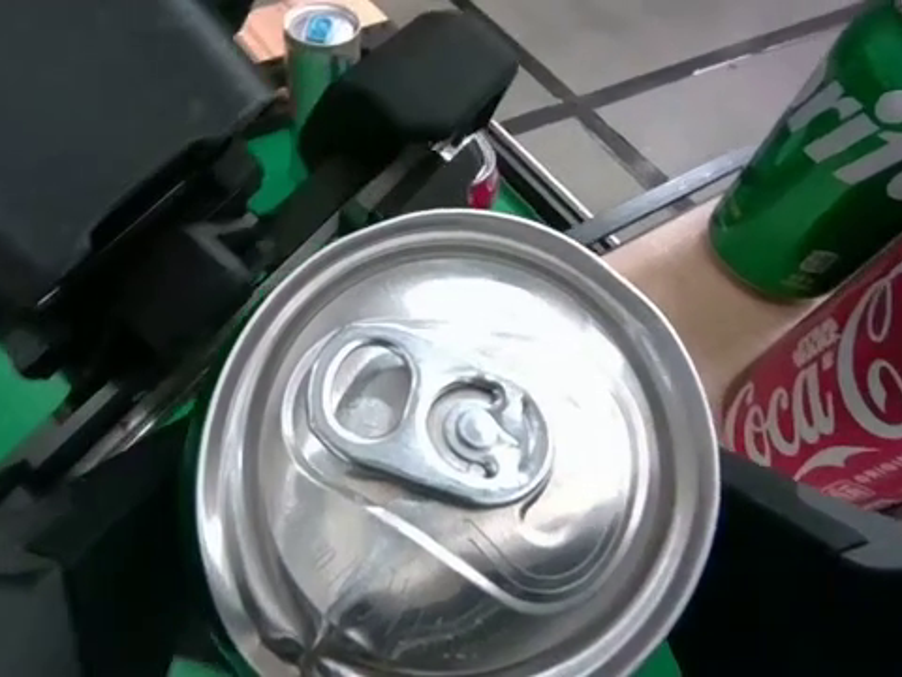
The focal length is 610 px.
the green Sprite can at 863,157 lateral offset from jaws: 168 millimetres right
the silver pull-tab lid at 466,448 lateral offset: 1 millimetre right
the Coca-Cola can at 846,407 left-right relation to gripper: right
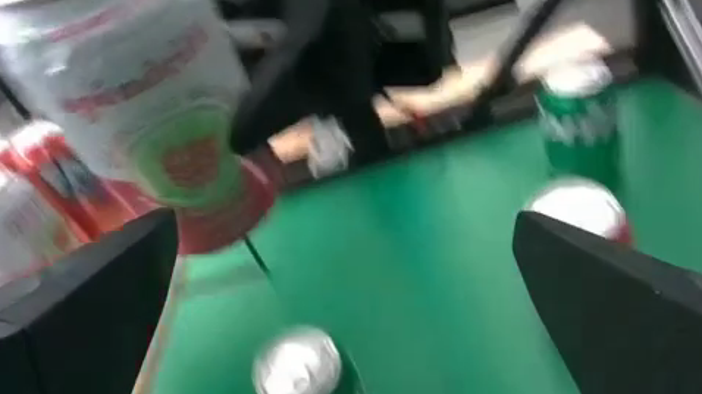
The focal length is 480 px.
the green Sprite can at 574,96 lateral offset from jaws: 224 millimetres right
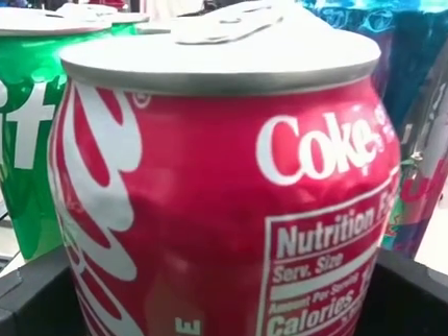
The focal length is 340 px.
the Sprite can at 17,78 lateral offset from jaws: 68 millimetres left
